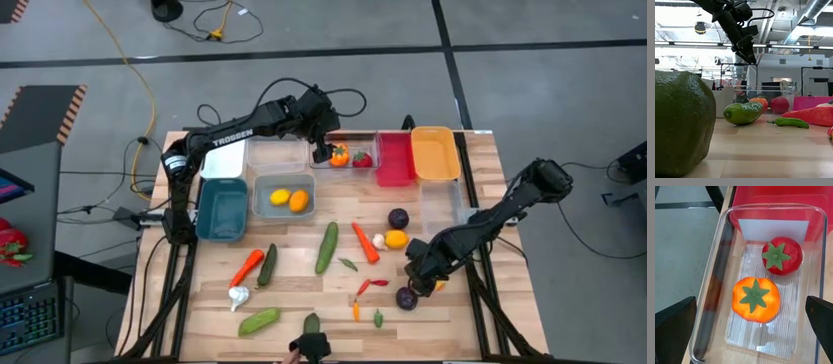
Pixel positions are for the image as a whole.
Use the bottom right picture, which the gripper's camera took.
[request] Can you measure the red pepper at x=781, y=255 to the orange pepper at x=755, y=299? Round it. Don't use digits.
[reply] Eight centimetres
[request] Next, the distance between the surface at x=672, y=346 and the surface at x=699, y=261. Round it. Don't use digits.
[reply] One hundred thirty-three centimetres
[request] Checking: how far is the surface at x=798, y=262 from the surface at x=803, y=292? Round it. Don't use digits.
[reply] Six centimetres
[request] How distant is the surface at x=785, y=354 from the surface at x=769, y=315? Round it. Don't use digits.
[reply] Eight centimetres
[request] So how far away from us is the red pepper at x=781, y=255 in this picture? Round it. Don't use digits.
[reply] Twenty-five centimetres
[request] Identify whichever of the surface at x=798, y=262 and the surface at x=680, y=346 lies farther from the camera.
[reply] The surface at x=798, y=262
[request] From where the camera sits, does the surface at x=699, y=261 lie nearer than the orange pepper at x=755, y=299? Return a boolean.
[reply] False
